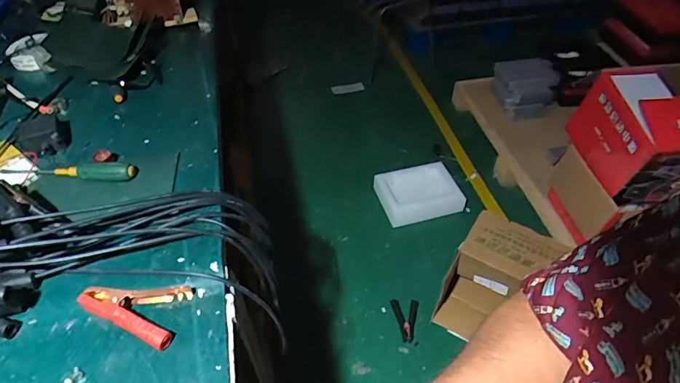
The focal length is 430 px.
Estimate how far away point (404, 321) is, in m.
1.373
